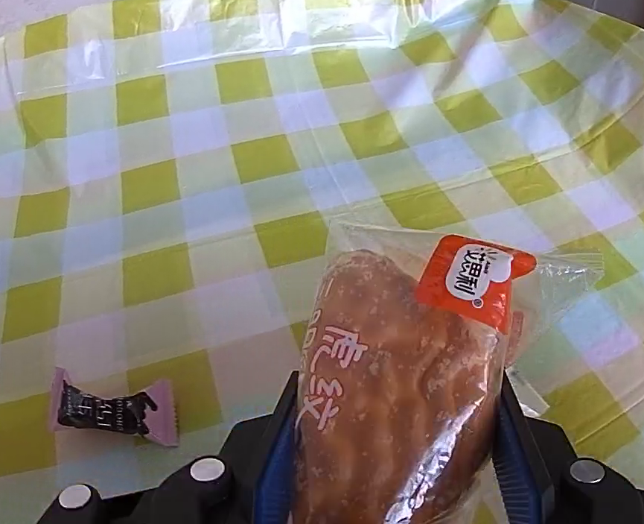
Prompt: Is the point at (220, 369) nearer to the point the photo was taken from than the point at (393, 413)?
Response: No.

Prompt: Can you tell how far the point at (301, 453) is from the camera? Tell me briefly.
Response: Close to 9.5 centimetres.

Prompt: The point at (152, 165) or the point at (514, 431), which one's closer? Answer in a sentence.
Response: That would be the point at (514, 431).

Prompt: how far the point at (152, 165) from the point at (215, 68)
Tell me briefly.
Response: About 13.5 centimetres.

Prompt: What distance separates the point at (215, 68) from the camera? Answer in a sentence.
Response: I'd estimate 46.8 centimetres.

